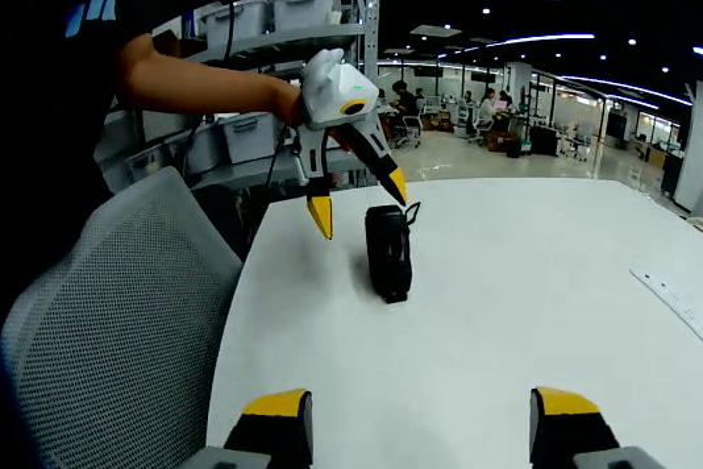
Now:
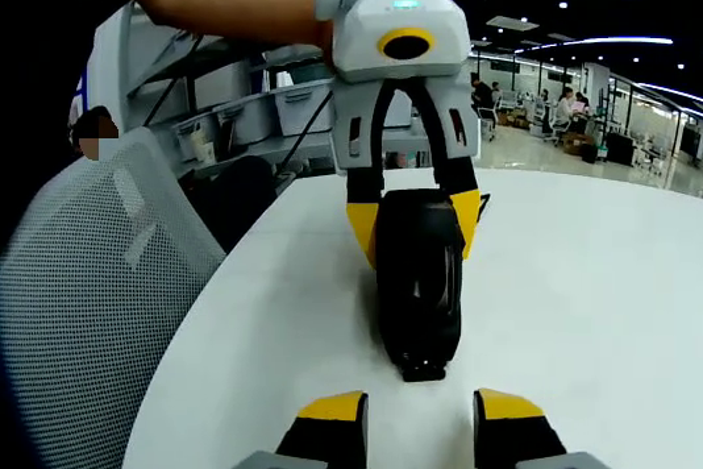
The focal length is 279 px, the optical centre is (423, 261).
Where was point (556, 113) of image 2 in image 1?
[479, 114]
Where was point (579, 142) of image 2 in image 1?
[503, 140]
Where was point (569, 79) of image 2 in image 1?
[492, 79]
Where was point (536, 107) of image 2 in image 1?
[459, 109]
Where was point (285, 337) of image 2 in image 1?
[311, 299]
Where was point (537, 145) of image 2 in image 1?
[462, 146]
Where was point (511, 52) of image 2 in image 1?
[434, 57]
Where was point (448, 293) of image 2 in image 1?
[403, 255]
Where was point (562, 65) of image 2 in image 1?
[485, 65]
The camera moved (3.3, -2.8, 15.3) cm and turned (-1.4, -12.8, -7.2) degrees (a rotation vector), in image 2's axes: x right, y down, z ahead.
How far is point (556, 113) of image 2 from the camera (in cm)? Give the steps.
Same point in image 1: (479, 114)
Lens distortion: too large to triangulate
Estimated depth: about 416.7 cm
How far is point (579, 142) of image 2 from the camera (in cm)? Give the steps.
Same point in image 1: (503, 140)
Lens distortion: too large to triangulate
Estimated depth: about 371.9 cm
